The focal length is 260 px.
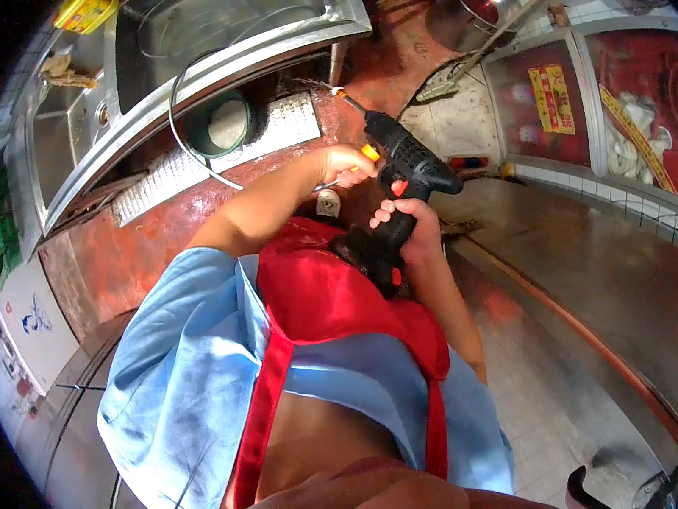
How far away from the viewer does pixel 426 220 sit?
339mm

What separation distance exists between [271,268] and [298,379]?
0.364ft

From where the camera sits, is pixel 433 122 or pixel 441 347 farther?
pixel 433 122

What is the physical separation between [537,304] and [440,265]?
0.166 meters

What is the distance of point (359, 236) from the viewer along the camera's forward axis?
378 millimetres

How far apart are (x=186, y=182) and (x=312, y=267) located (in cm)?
125.8

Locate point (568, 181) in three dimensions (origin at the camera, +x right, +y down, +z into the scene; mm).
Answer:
(1126, -379, 875)

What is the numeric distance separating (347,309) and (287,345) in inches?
2.21

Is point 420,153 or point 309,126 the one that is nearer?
point 420,153

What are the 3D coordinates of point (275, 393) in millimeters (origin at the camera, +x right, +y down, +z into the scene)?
(-43, 89, 148)

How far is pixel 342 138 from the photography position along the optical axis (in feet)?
3.683

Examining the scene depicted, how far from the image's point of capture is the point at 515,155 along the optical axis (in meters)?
1.143

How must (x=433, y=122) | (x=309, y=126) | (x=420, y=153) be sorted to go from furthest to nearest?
1. (x=433, y=122)
2. (x=309, y=126)
3. (x=420, y=153)

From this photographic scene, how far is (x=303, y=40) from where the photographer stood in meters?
0.344

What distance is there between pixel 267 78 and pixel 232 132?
0.293 meters

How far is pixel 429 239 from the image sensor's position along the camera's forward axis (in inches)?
13.37

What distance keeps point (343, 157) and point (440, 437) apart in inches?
15.62

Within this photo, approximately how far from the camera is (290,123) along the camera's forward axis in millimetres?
1075

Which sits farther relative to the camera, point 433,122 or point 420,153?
point 433,122

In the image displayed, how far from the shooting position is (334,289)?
22.6 cm

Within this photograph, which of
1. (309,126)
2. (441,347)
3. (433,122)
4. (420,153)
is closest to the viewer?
(441,347)

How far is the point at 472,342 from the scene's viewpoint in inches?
13.44

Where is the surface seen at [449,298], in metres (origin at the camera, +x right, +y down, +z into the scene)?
(0.158, 0.063, 0.344)
